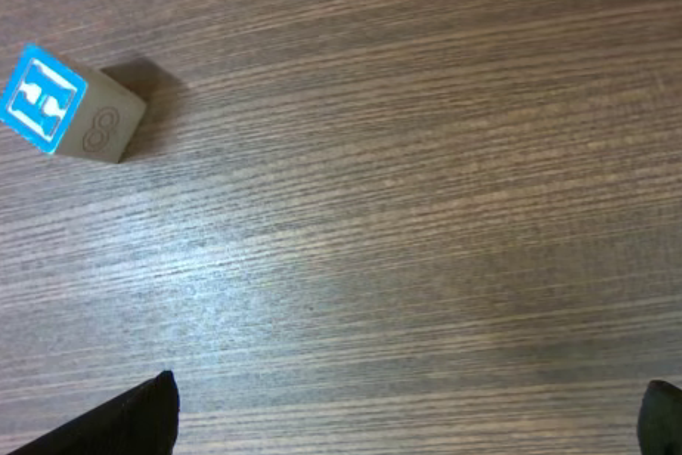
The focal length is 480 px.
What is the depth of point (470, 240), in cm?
17.5
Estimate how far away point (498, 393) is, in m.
0.174
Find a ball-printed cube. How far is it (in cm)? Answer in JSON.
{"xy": [67, 108], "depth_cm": 17.3}
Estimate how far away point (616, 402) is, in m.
0.167
